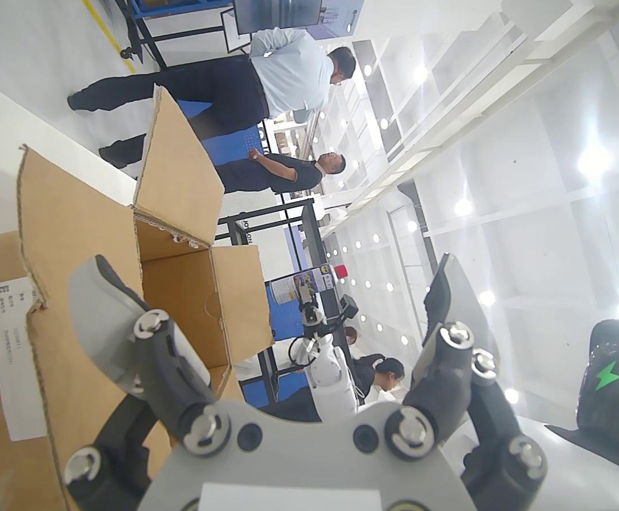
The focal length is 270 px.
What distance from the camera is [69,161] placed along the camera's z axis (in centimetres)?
40.1

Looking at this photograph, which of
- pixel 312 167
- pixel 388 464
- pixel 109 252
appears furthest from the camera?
pixel 312 167

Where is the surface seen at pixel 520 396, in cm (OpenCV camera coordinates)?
(333.0, 223.1, 416.9)

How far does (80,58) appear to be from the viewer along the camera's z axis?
1451 millimetres

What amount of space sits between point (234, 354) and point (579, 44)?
392.0 cm

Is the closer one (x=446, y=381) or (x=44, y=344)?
(x=446, y=381)

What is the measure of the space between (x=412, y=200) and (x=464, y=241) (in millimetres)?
1500

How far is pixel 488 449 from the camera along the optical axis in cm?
7.3

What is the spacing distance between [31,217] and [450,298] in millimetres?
220

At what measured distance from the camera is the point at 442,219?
5.15 metres

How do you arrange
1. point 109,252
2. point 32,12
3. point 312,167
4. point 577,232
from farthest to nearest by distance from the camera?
1. point 577,232
2. point 312,167
3. point 32,12
4. point 109,252

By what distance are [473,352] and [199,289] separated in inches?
16.96

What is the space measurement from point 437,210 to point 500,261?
1484mm

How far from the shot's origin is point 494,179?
13.221 ft

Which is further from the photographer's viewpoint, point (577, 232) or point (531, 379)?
point (531, 379)

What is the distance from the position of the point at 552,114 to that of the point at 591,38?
1008 millimetres

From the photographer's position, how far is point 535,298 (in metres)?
3.82

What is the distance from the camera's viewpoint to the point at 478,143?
13.726 ft

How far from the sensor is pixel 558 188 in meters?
3.19

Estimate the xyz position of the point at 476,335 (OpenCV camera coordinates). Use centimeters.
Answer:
(5.6, 2.7, 9.1)

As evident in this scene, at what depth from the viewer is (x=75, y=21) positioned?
4.680 ft

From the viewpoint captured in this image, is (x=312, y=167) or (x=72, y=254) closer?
(x=72, y=254)

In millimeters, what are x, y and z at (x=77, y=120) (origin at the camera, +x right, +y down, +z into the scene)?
(-1263, -730, 1382)
